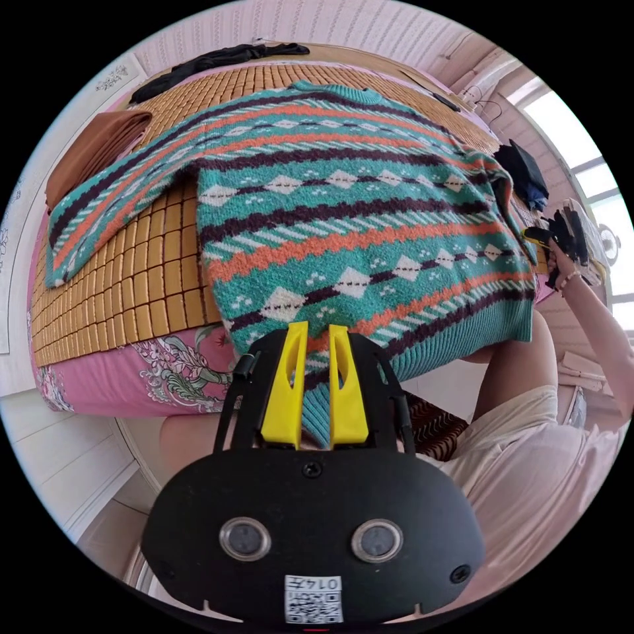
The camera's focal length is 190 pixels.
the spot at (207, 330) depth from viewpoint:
6.5 inches
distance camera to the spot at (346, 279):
6.4 inches
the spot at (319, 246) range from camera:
6.2 inches
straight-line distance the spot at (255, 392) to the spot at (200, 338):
5.1 inches
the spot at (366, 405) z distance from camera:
2.8 inches
